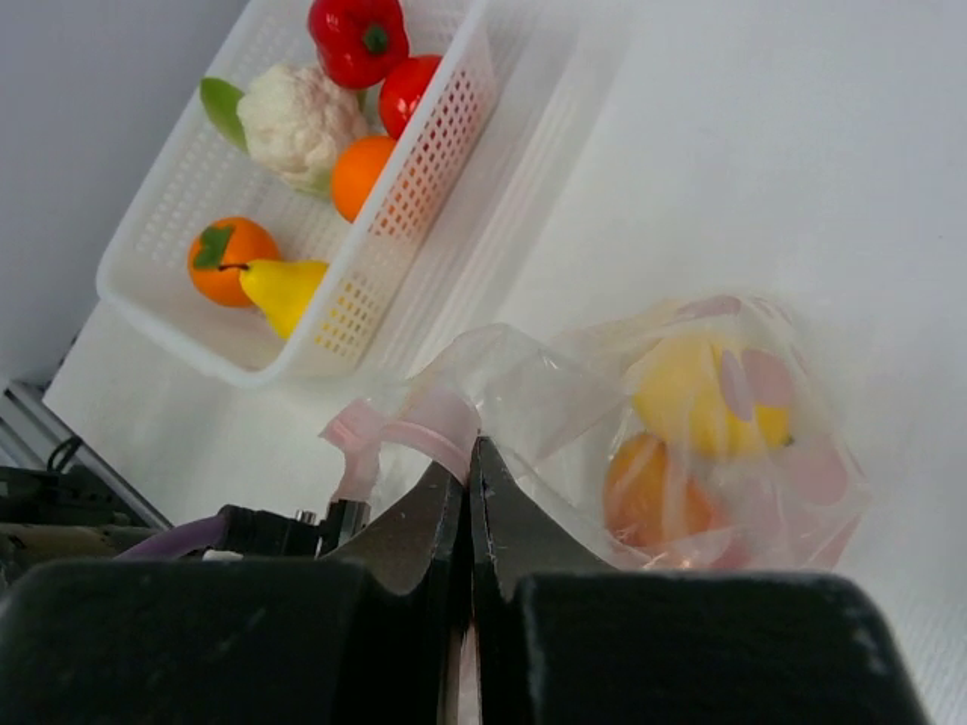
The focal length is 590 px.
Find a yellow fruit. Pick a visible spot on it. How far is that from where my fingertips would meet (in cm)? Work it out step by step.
Where the fingertips would meet: pixel (468, 448), depth ≈ 14.9 cm
Yellow fruit: pixel (680, 401), depth ≈ 33.5 cm
Ahead = object depth - fingertip depth = 33.5 - 14.9 = 18.6 cm
Right of the fingertips ≈ 11.5 cm
Down from the fingertips ≈ -0.1 cm
Total distance = √(ahead² + right² + down²) = √(18.6² + 11.5² + (-0.1)²) = 21.9 cm
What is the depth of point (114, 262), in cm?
50.3
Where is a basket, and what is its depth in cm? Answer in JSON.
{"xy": [200, 182], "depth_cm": 54.3}
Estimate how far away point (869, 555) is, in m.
0.300
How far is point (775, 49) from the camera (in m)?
0.406
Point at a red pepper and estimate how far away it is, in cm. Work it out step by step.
Location: (357, 33)
Edges: (316, 44), (408, 44)
Span in pixels = 408 - 316 = 92 px
Actual span ≈ 7.2 cm
Depth = focal length × actual span / span in pixels = 590 × 7.2 / 92 = 46.2 cm
